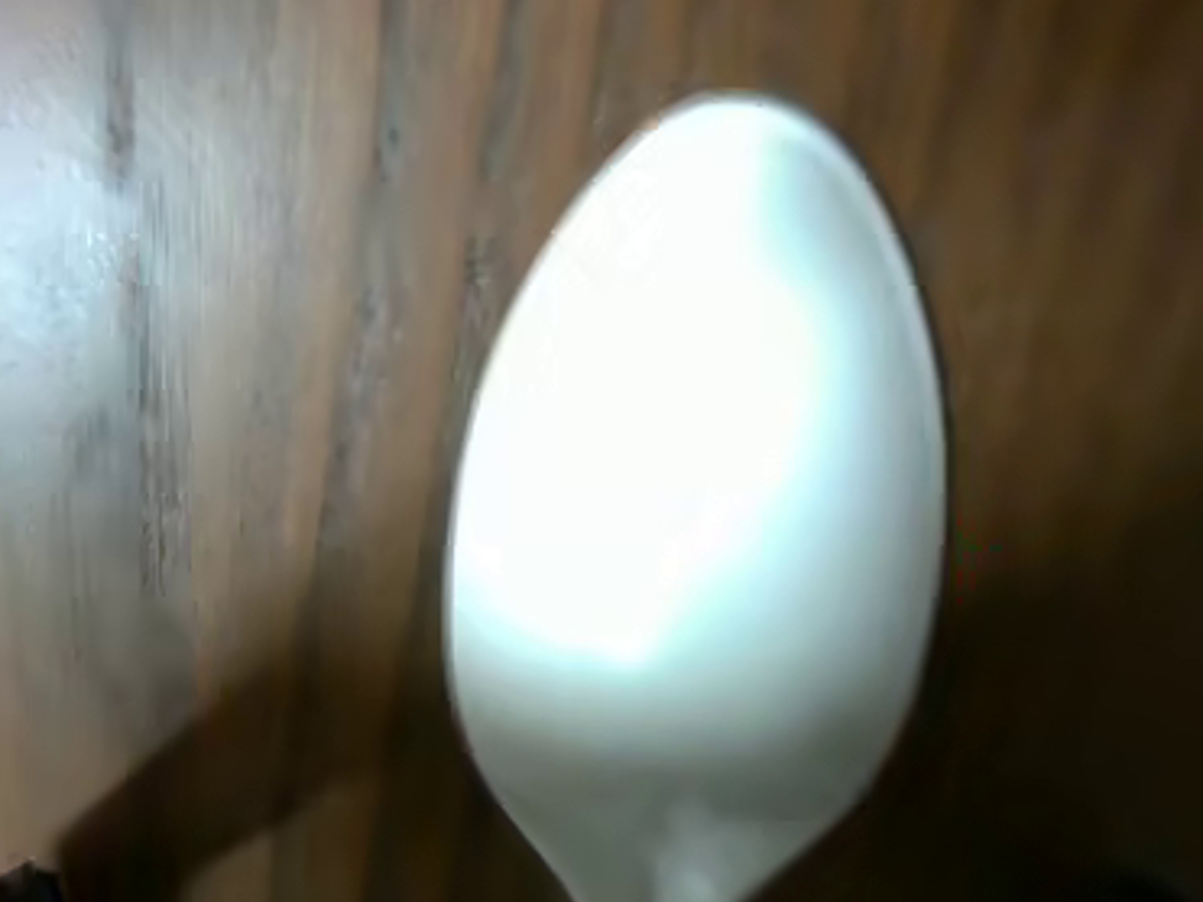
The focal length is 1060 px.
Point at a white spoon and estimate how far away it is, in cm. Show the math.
Pixel: (689, 592)
Endpoints: (445, 618), (935, 618)
Size in pixels = 935 − 445 = 490 px
Real size ≈ 4.1 cm
Distance from the camera = focal length × real size ÷ size in pixels = 1060 × 4.1 ÷ 490 = 8.9 cm
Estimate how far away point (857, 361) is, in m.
0.080
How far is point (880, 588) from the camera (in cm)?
8.5
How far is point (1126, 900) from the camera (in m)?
0.088
